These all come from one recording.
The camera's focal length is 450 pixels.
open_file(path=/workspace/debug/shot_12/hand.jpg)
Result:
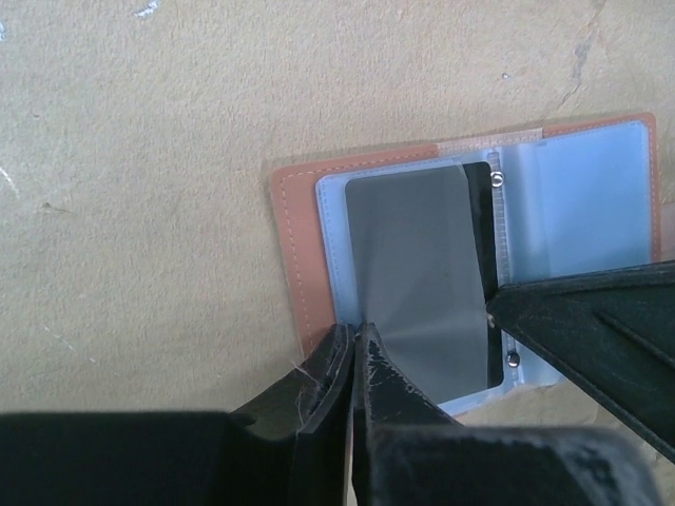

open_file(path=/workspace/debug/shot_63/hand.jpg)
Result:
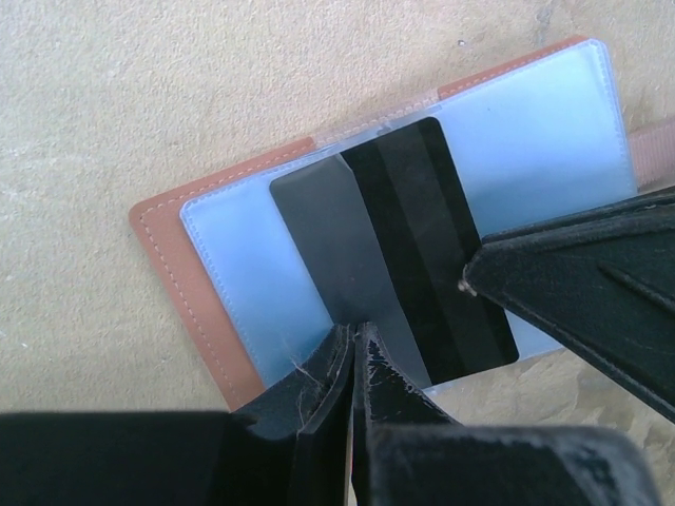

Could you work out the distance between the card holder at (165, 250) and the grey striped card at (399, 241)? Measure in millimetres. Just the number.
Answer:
71
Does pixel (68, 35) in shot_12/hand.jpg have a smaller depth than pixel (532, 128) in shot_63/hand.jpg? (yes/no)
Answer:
yes
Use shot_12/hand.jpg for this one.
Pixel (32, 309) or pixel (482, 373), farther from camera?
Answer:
pixel (482, 373)
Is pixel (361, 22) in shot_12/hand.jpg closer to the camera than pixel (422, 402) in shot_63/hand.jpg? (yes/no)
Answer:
no
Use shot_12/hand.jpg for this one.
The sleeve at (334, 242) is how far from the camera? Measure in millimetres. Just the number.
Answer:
150
